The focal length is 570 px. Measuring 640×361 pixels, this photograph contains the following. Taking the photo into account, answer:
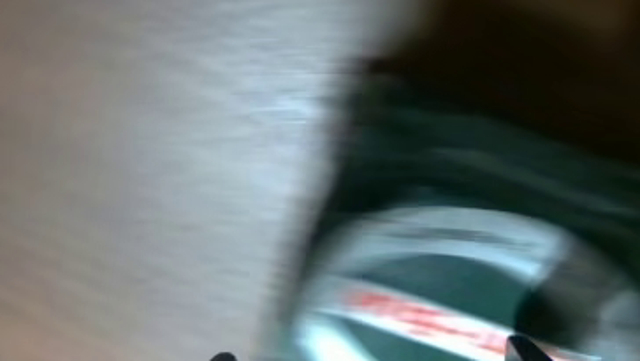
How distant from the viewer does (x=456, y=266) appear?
0.104 m

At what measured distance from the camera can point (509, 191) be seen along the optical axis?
0.324ft

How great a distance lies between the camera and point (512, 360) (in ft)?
0.281

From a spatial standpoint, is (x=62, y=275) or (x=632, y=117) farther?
(x=62, y=275)

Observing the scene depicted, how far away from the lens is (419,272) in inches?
4.18

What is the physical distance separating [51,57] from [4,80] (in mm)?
14

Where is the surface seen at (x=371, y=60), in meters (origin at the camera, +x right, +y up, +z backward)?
(0.009, 0.021, -0.101)

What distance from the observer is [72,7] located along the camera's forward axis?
109mm

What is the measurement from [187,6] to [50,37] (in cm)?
3.0

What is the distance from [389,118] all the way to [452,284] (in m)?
0.033

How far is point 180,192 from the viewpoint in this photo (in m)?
0.127

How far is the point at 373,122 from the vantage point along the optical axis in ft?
0.350

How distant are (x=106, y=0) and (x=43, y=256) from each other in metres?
0.075

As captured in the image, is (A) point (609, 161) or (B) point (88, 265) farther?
(B) point (88, 265)

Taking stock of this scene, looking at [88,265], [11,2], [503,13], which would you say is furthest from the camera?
[88,265]

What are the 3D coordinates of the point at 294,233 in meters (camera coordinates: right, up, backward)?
(-0.005, -0.012, -0.126)

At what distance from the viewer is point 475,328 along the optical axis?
0.356 ft

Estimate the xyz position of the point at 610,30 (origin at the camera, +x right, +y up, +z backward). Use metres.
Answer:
(0.047, 0.024, -0.088)

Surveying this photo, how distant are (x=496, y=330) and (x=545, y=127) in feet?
0.130

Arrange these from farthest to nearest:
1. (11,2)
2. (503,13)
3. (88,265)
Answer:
(88,265), (11,2), (503,13)

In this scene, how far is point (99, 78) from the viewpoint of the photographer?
116mm

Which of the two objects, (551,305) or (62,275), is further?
(62,275)

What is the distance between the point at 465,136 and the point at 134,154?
0.070 m
